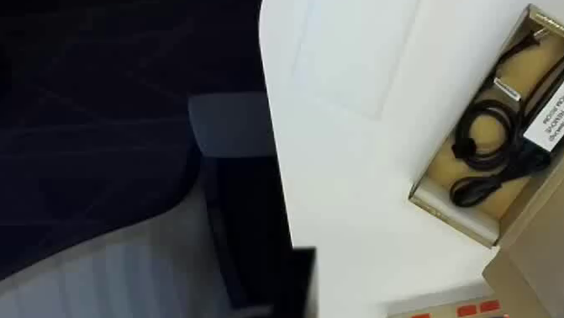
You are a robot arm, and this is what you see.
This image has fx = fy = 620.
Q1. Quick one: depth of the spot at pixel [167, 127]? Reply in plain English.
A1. The distance between the lens and the spot at pixel [167, 127] is 71.2 inches.

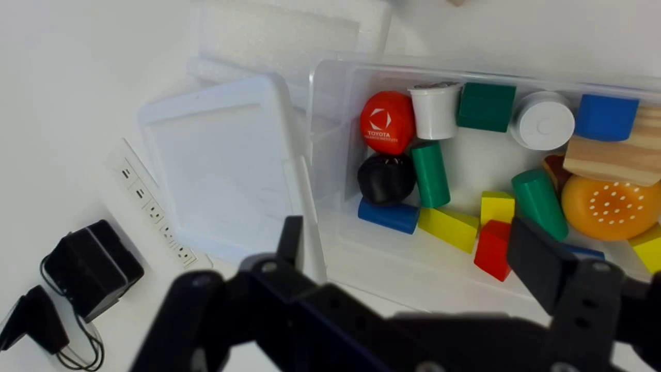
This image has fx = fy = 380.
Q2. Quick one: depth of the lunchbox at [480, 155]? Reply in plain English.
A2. The distance between the lens and the lunchbox at [480, 155] is 14.4 inches.

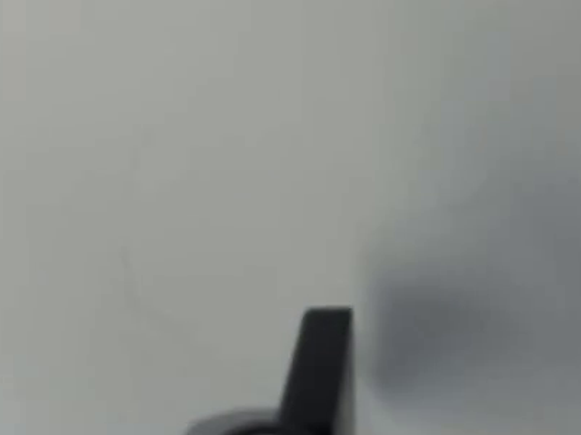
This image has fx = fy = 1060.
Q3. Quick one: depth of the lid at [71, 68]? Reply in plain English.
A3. The distance between the lens and the lid at [71, 68] is 7.0 inches.

